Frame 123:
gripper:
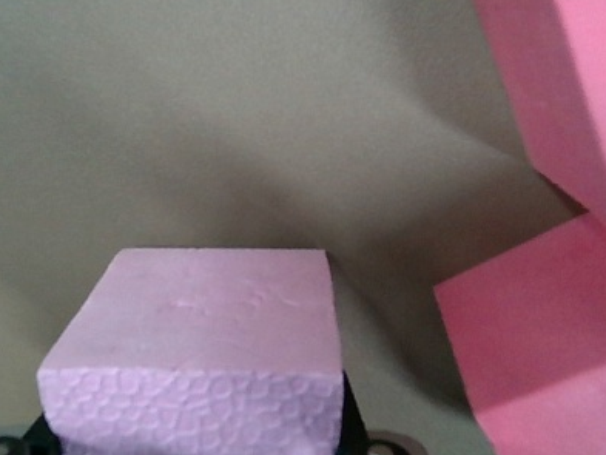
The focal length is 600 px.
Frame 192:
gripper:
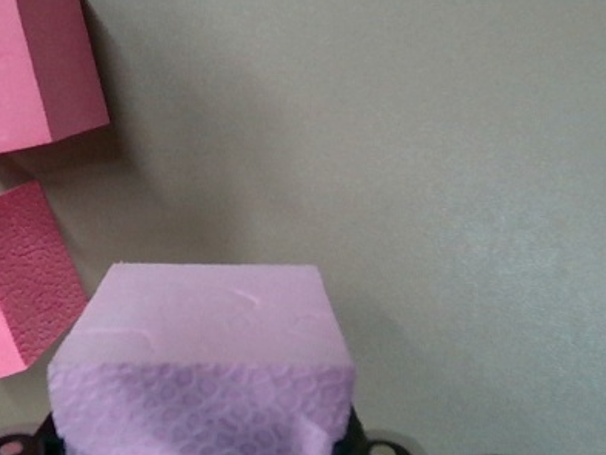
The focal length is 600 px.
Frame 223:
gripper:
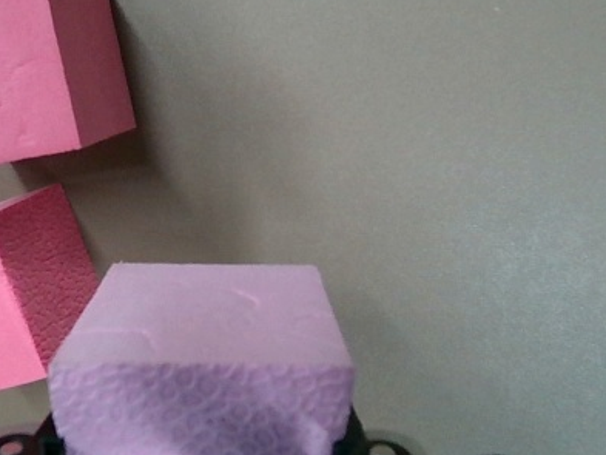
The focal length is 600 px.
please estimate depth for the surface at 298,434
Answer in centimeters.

12.3 centimeters

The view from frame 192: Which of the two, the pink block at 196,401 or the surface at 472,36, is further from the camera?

the surface at 472,36

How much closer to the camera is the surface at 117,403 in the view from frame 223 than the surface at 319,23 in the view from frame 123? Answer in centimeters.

3.9 centimeters

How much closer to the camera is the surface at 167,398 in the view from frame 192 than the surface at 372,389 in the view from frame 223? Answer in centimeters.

14.6 centimeters

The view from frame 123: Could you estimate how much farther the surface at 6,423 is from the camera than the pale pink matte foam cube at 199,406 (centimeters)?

8.6 centimeters

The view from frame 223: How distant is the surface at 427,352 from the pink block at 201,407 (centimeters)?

15.8 centimeters

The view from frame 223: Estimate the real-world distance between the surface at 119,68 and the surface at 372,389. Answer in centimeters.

17.0 centimeters

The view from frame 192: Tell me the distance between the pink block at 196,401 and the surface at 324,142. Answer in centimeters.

14.3 centimeters

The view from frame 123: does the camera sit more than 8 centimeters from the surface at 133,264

yes

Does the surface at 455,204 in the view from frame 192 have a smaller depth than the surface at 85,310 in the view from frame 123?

no

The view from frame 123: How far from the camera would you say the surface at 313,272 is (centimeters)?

16.3 centimeters

